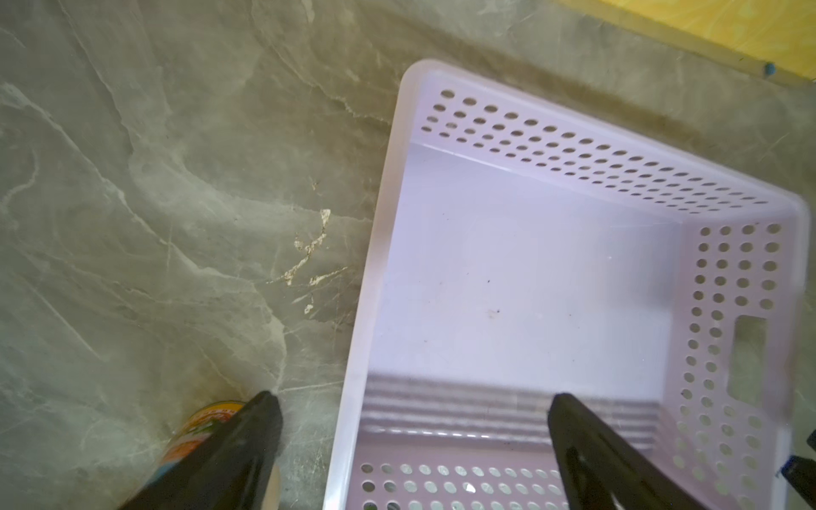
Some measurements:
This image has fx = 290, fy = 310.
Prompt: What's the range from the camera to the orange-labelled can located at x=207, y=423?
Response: 18.2 centimetres

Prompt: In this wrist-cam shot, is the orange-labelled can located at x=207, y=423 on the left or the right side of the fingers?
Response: left

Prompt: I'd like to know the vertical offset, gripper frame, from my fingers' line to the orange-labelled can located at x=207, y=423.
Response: 8.9 centimetres down

